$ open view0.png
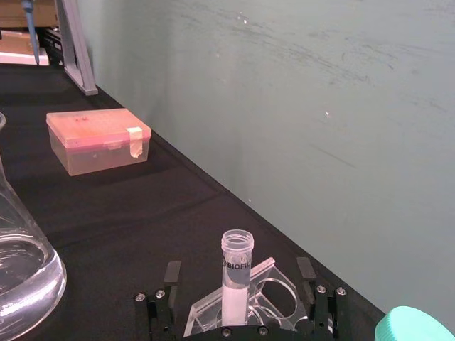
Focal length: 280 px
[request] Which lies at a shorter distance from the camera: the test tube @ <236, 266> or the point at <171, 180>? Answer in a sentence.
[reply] The test tube @ <236, 266> is in front.
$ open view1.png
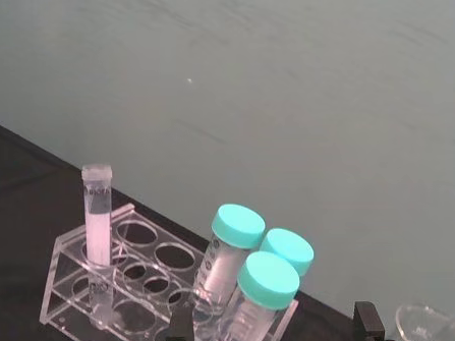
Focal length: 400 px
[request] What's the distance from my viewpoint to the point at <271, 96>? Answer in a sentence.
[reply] Its depth is about 29.0 inches.
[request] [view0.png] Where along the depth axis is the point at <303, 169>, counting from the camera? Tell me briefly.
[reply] 28.4 inches or so.
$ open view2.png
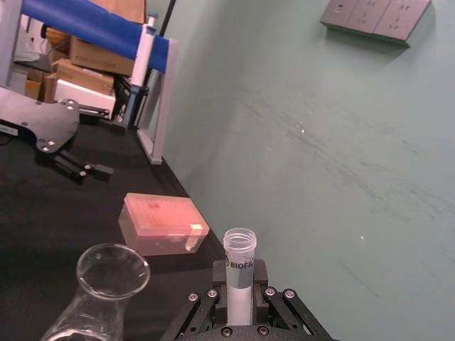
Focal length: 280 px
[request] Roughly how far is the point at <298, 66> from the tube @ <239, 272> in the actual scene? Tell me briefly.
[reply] ~32.7 inches
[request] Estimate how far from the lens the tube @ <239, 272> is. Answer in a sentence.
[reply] The tube @ <239, 272> sits about 5.6 inches away.
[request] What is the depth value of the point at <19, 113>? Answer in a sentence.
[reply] That's 11.5 inches.
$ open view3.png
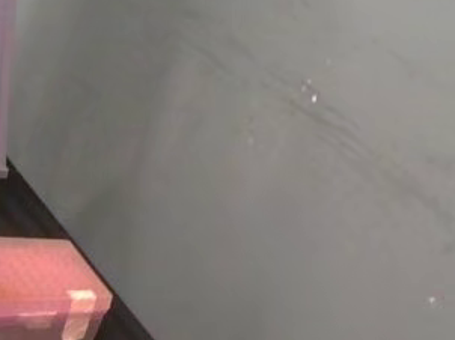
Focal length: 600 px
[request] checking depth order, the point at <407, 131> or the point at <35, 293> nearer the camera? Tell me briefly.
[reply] The point at <35, 293>, I think.
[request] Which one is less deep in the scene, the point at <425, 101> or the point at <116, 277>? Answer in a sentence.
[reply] The point at <425, 101> is nearer.
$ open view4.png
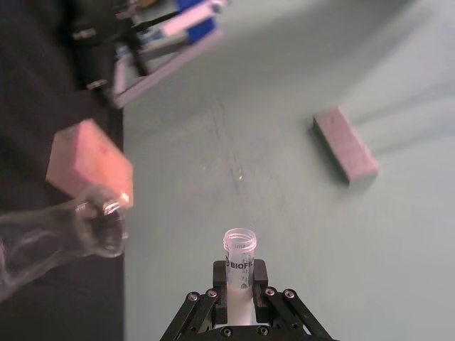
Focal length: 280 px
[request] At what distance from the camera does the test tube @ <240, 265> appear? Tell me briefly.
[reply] Roughly 5.7 inches.
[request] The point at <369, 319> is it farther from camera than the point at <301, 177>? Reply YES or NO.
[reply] NO.
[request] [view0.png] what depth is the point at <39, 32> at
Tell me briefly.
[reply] Roughly 55.9 inches.
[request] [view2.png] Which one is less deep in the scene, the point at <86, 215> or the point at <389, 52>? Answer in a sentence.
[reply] The point at <86, 215> sits closer.
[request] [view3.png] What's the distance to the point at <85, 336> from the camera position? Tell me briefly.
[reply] Depth: 18.3 inches.
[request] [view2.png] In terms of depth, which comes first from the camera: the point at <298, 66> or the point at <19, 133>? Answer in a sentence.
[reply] The point at <19, 133> is closer.
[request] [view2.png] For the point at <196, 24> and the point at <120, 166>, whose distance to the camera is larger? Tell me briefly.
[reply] The point at <196, 24>.
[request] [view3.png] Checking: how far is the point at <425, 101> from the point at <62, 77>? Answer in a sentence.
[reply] My estimate is 34.1 inches.
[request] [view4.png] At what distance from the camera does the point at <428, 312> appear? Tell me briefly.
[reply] 23.7 inches or so.
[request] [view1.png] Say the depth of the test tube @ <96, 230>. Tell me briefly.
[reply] Around 10.4 inches.
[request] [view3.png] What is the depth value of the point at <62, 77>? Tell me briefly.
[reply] Roughly 53.4 inches from the viewpoint.
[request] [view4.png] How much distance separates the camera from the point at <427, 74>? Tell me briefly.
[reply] About 36.1 inches.
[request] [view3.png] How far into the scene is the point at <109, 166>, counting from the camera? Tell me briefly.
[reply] About 47.7 inches.
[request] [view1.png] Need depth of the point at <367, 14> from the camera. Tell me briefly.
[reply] About 24.9 inches.
